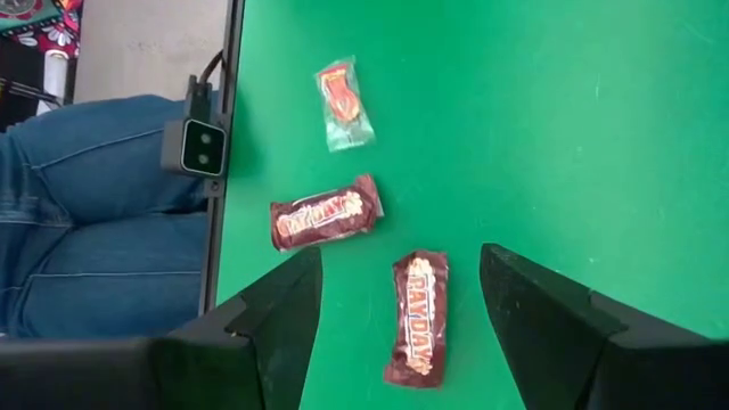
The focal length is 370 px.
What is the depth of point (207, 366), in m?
0.045
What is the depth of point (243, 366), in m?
0.054
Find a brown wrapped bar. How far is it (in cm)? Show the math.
Position in the image: (416, 319)
Opposite edges: (413, 387), (424, 251)
Size in the image = sqrt((424 - 413)^2 + (387 - 251)^2) = 136 px
Actual size: about 9.5 cm
Depth = focal length * actual size / size in the image = 370 * 9.5 / 136 = 25.8 cm
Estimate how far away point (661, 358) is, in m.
0.049
